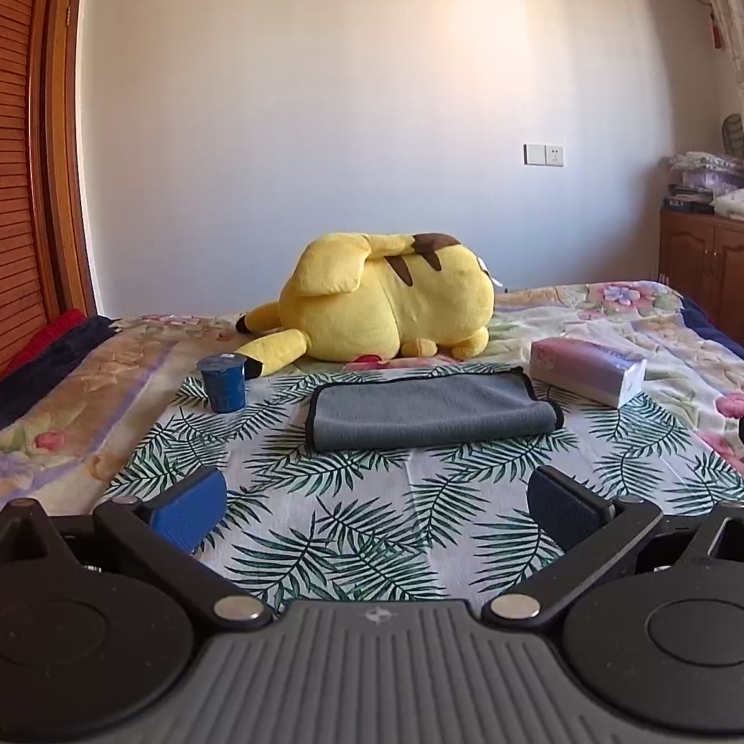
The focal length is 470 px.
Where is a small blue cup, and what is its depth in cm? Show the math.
Position in the image: (224, 381)
Edges: (221, 354), (221, 413)
Apparent size = 413 - 354 = 59 px
True size ≈ 7.8 cm
Distance = focal length · true size / apparent size = 470 · 7.8 / 59 = 62.1 cm
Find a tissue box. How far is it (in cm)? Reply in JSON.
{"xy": [590, 369], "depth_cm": 57.8}
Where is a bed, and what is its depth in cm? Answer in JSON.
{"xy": [709, 379], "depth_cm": 65.9}
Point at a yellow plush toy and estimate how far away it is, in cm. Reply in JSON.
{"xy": [389, 310], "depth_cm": 79.3}
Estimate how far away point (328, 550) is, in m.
0.356
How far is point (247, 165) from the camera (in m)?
1.635
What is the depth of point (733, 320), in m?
1.344
